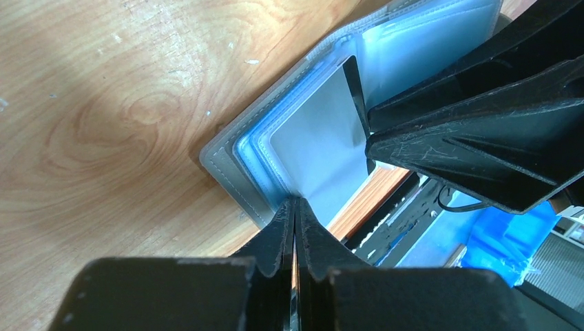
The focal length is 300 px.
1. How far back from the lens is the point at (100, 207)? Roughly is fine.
4 inches
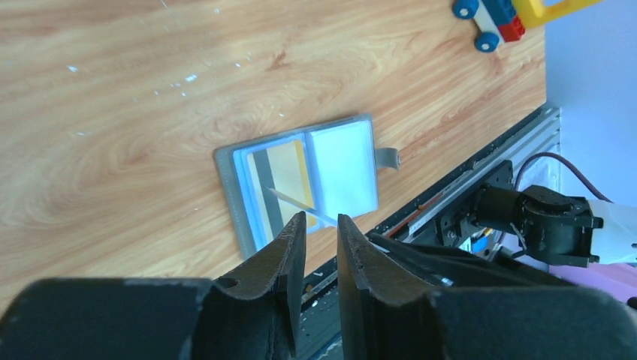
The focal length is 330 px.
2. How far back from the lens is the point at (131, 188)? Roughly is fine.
9 inches
